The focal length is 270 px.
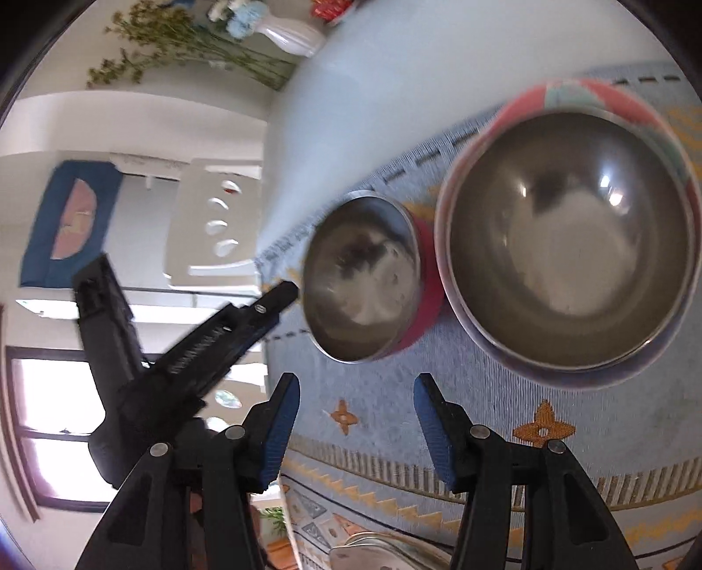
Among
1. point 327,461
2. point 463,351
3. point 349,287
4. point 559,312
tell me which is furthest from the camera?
point 327,461

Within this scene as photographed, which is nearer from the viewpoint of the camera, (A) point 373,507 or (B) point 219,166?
(A) point 373,507

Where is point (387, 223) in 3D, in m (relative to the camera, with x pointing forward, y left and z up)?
(0.178, -0.023, 0.060)

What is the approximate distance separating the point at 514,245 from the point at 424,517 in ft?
0.751

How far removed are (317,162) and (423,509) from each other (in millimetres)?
417

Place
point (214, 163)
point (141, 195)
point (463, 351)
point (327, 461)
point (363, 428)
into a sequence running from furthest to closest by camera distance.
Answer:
point (141, 195), point (214, 163), point (327, 461), point (363, 428), point (463, 351)

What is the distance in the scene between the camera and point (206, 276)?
1.647 feet

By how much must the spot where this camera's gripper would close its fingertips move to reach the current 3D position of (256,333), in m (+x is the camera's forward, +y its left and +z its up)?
(0.056, 0.071, 0.020)

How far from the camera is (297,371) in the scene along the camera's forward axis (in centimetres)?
33.2

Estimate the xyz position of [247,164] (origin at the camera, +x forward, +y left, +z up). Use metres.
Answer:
(0.592, 0.276, 0.379)

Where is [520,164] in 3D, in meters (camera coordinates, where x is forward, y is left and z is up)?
(0.121, -0.099, 0.087)

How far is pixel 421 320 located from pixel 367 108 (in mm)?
271

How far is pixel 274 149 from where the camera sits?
0.451 metres

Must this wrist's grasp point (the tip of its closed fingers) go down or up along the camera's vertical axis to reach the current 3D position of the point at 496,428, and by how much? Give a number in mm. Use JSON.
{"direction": "down", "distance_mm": 43}

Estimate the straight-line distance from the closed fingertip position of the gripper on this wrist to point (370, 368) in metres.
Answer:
0.114

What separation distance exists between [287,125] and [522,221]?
18.61 inches

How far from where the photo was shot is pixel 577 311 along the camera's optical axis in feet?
0.388

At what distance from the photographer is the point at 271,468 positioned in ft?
0.227

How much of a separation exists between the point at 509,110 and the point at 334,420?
307 mm

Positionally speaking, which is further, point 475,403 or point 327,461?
point 327,461

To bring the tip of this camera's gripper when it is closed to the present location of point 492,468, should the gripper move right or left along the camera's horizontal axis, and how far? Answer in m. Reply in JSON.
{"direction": "right", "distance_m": 0.036}

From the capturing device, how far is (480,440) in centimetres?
6.8

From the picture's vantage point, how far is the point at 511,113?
98 millimetres

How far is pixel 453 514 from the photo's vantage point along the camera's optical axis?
0.163 m

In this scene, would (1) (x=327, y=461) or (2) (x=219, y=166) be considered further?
(2) (x=219, y=166)

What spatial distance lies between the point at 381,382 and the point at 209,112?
2.243 feet

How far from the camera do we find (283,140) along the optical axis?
423 millimetres
